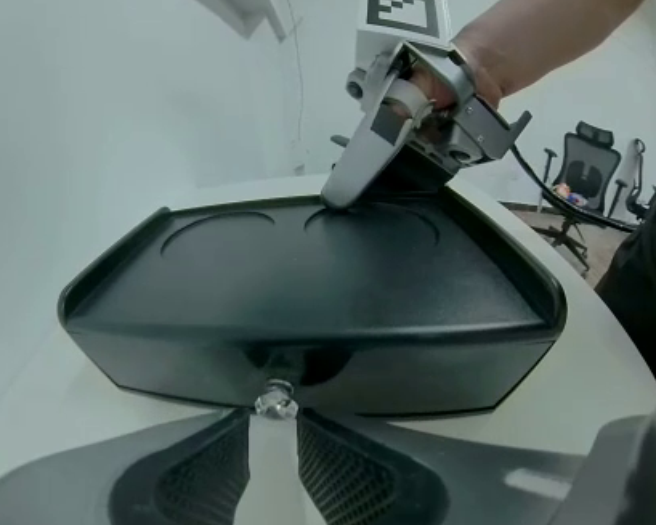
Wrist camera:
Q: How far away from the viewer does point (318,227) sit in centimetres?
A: 15.7 cm
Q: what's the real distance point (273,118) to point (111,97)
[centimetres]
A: 130.7 cm
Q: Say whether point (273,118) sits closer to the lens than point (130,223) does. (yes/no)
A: no
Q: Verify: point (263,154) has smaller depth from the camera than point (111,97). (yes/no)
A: no
